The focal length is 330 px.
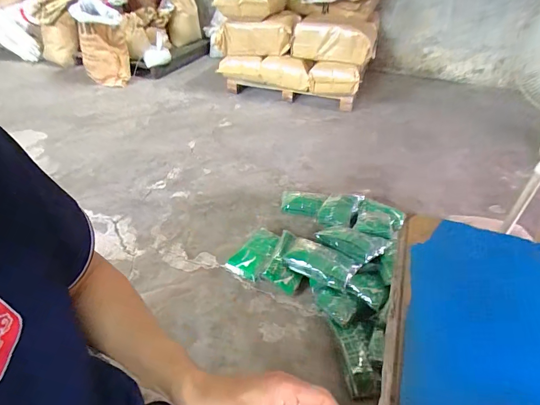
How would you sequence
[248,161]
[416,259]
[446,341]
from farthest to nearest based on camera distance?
1. [248,161]
2. [416,259]
3. [446,341]

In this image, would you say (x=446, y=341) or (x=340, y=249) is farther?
(x=340, y=249)

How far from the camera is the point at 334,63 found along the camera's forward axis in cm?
209.6

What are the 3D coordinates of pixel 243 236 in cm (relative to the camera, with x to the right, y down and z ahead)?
(-12.3, 15.8, 154.6)

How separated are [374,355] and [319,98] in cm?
175.2

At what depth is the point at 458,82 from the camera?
2.45 m

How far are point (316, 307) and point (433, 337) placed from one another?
0.85 meters

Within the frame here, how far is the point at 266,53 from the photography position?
8.045 feet

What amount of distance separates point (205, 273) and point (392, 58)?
201.5 centimetres

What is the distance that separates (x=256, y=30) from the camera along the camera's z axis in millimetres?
2399

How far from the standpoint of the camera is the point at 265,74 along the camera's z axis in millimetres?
2509

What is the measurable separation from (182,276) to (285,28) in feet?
6.04

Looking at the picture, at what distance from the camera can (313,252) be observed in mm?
1312

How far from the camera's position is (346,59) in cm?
203.6

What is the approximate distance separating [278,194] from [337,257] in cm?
58.5

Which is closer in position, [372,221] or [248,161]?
[372,221]

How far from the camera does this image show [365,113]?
220.4 cm

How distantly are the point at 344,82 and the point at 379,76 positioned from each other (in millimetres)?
648

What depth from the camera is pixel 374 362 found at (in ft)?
3.42

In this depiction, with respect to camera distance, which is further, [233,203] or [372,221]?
[233,203]

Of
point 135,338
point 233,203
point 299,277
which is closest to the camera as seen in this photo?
point 135,338

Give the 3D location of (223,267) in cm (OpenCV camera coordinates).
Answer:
(-19.6, 27.3, 138.8)

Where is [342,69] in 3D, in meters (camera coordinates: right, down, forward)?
(0.459, -0.840, 2.079)
